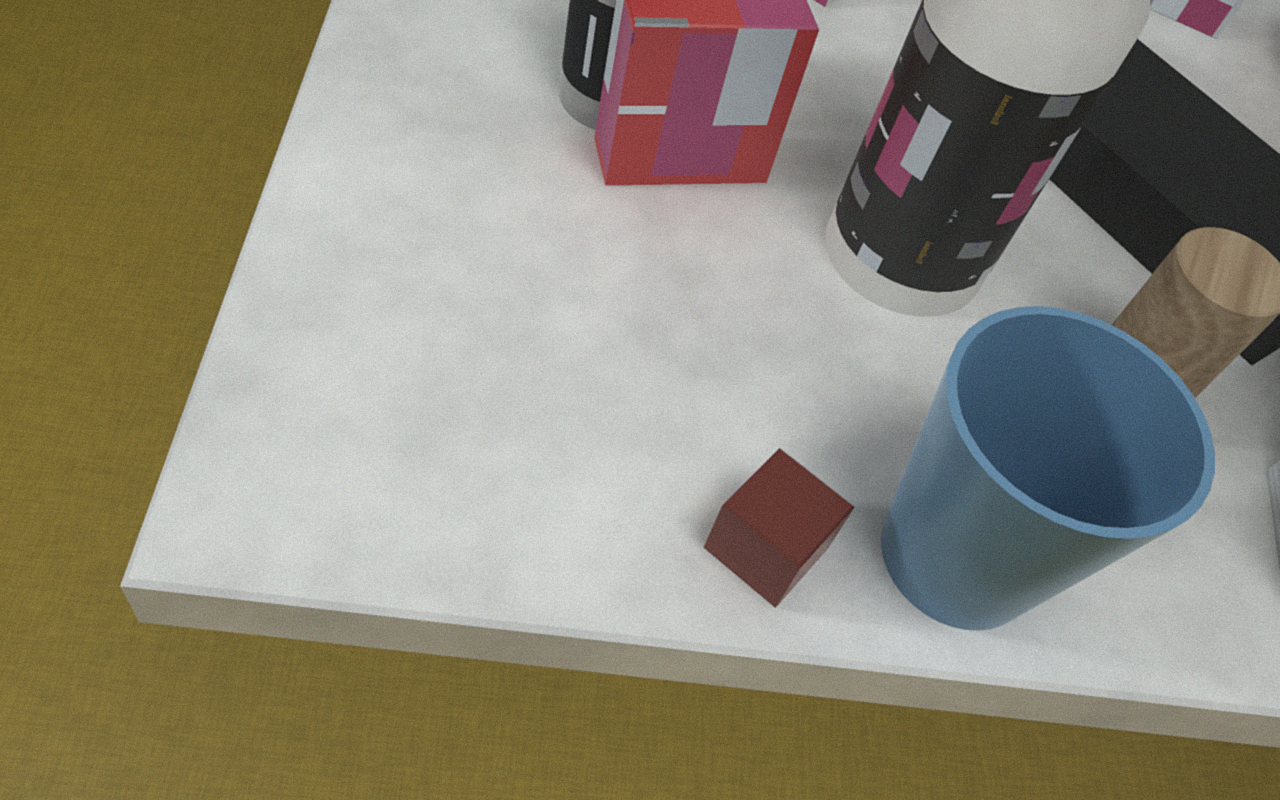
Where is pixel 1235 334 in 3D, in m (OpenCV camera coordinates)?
(0.196, -0.022, 0.360)

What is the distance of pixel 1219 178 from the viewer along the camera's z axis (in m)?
0.457

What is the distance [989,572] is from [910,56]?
173 mm

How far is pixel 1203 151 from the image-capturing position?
0.466 metres

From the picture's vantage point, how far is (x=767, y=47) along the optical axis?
0.400m

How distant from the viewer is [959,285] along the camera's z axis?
1.370ft

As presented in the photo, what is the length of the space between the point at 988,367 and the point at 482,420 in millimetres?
165

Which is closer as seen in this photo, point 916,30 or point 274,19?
point 916,30

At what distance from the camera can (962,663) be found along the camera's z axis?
0.347 m

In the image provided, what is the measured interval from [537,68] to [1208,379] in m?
0.297

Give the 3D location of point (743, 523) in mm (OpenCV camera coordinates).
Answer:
(31, 37, 330)

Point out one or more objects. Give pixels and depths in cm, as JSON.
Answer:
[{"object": "cup", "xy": [1054, 444], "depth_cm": 35.1}, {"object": "cylinder", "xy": [1205, 303], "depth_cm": 35.6}]

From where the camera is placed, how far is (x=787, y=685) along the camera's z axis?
356 mm

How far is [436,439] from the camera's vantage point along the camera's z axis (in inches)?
14.31

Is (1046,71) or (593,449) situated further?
(593,449)

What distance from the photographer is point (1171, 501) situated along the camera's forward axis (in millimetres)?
301

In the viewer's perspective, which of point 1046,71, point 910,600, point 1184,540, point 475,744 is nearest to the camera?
point 1046,71

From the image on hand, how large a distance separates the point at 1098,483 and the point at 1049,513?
0.237 ft
